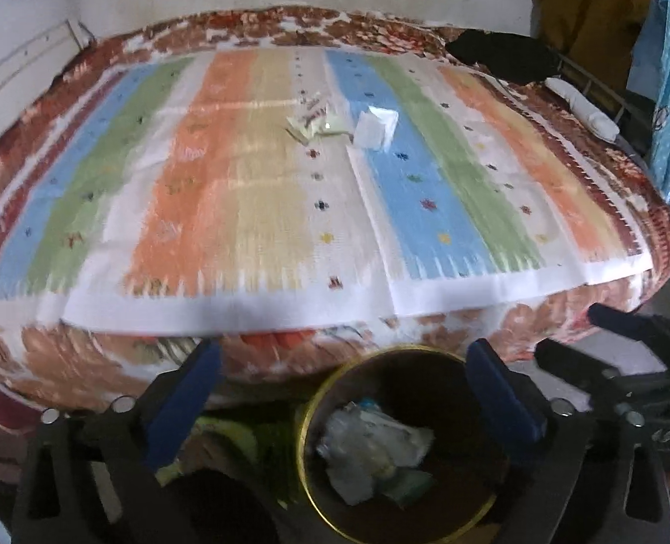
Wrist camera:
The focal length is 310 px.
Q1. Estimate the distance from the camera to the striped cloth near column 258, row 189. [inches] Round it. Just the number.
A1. 15

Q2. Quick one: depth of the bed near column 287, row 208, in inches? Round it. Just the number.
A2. 14

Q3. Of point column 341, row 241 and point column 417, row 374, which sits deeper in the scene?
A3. point column 417, row 374

